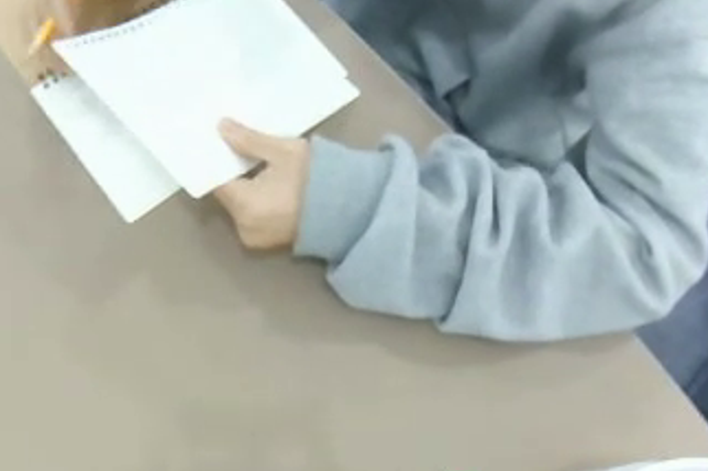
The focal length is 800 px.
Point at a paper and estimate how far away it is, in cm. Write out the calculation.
Location: (135, 181)
Edges: (79, 160), (122, 125)
Span in the image = √((122 - 79)² + (160 - 125)²) = 55 px
Real span ≈ 4.2 cm
Distance from the camera = focal length · real span / span in the image = 800 · 4.2 / 55 = 61.1 cm
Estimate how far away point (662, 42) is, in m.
0.48
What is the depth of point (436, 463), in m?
0.54
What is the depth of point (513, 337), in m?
0.53
